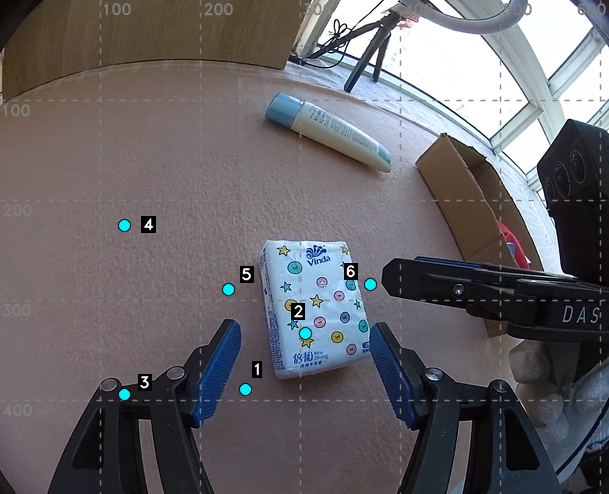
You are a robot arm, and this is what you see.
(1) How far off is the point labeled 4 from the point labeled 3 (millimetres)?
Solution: 114 millimeters
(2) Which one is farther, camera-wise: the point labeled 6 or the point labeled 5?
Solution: the point labeled 6
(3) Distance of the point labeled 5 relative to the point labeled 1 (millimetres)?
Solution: 60 millimeters
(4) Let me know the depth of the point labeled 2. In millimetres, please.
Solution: 117 millimeters
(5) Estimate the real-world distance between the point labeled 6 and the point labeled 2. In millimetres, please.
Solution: 82 millimeters
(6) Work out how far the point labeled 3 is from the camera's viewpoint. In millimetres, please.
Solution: 56 millimeters
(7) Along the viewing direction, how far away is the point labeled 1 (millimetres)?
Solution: 116 millimeters
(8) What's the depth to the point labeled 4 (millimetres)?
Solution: 130 millimeters
